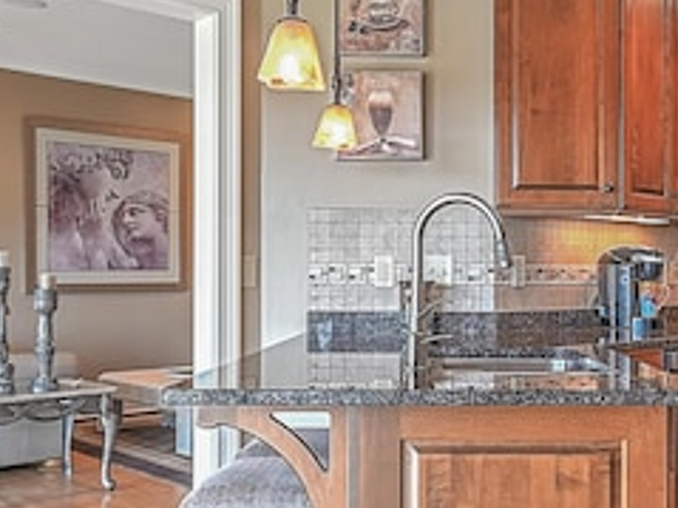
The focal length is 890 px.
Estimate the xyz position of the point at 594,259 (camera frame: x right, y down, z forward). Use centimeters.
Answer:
(108, 2, 363)

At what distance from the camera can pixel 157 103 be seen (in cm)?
768

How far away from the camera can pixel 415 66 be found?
329 cm

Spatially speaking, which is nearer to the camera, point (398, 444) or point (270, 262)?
point (398, 444)

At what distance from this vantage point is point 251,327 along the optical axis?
3.31 m

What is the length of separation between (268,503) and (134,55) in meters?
5.18

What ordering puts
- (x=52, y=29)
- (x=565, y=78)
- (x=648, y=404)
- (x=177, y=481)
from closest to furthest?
(x=648, y=404)
(x=565, y=78)
(x=177, y=481)
(x=52, y=29)

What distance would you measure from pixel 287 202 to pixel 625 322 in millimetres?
1355

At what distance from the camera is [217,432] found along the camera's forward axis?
10.9 ft

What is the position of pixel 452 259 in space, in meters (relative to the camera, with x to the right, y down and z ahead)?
(0.43, 0.02, 3.31)

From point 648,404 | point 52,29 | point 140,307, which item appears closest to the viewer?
point 648,404

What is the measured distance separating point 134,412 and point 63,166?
1996 millimetres

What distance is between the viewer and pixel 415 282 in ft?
7.19

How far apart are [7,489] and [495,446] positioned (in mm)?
3680

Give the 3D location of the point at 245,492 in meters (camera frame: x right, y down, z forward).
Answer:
(-0.20, 0.53, 2.03)

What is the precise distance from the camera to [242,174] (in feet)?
10.7

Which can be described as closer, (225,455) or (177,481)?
(225,455)

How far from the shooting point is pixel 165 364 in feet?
25.2

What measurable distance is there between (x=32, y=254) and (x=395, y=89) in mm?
4451

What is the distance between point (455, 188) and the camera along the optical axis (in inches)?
129

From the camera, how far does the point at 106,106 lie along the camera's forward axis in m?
7.38

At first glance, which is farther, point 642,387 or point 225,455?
point 225,455

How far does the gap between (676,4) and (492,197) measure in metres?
1.12
